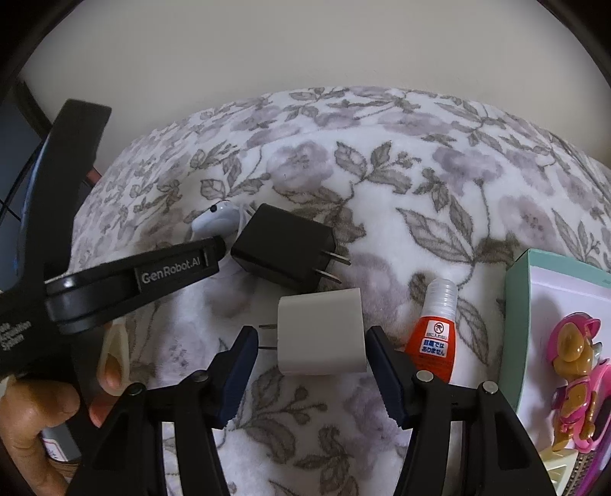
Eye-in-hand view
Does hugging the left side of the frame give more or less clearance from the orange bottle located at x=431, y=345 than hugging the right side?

More

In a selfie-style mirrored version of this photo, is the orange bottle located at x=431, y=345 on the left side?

Yes

